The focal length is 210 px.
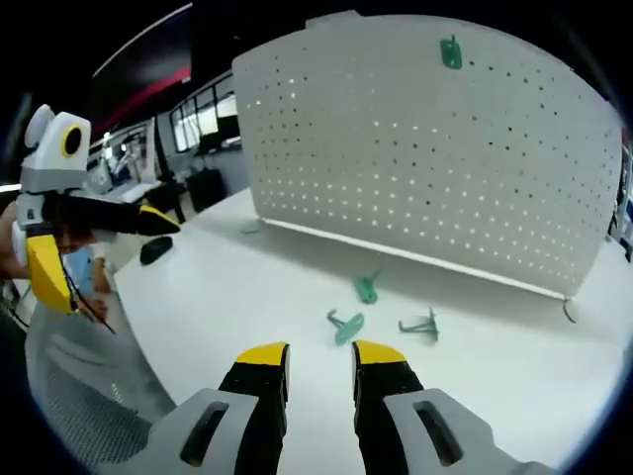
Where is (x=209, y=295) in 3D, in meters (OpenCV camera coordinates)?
(-0.169, 0.077, 0.281)

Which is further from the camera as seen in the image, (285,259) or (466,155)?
(285,259)

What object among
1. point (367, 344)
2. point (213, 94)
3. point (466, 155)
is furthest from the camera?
point (213, 94)

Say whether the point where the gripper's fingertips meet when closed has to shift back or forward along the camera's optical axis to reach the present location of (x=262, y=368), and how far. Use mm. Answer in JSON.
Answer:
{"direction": "back", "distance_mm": 54}

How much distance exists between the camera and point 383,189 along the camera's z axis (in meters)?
0.28

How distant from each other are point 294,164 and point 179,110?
626.3 centimetres

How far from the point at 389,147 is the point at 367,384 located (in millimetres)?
267

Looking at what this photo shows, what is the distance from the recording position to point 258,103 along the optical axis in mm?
297

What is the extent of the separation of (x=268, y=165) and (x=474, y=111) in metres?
0.35

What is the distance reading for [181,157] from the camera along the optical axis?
12.486ft

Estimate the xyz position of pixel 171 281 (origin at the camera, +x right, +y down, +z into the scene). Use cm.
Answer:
(-27.2, 6.7, 30.9)

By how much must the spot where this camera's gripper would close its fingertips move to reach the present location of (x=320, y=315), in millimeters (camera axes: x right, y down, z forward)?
(-11, 31, 119)

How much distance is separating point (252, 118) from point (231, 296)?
12.21 inches

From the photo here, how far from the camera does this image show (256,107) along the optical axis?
0.992 feet

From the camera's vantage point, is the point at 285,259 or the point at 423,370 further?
the point at 285,259

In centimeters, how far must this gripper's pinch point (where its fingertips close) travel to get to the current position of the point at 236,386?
8.0

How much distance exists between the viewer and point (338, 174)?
30.8 centimetres

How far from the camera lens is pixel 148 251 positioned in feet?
1.16

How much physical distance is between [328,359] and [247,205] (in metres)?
0.47

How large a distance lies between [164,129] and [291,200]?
6004 millimetres

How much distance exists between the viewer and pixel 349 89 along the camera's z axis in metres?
0.22

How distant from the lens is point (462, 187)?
22.1cm

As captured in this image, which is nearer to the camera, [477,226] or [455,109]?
[455,109]

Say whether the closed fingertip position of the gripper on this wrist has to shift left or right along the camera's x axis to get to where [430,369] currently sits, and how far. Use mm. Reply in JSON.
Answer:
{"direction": "right", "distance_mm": 104}

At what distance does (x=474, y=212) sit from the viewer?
0.748ft

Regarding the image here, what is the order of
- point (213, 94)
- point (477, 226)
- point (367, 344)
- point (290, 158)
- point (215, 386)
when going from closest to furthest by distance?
1. point (367, 344)
2. point (215, 386)
3. point (477, 226)
4. point (290, 158)
5. point (213, 94)

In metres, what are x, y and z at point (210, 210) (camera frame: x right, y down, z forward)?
(-0.328, -0.103, 0.558)
